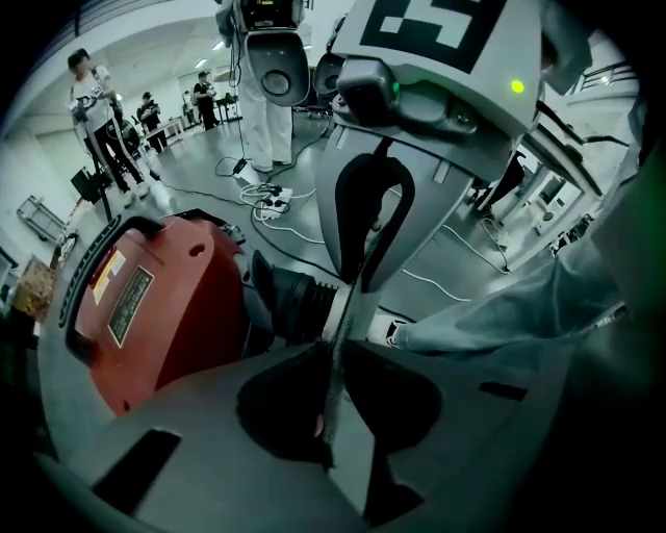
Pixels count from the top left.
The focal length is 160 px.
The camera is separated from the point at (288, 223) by 74.3 cm.
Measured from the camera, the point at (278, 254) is 64.4 cm away.
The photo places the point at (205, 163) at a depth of 111.0 cm.
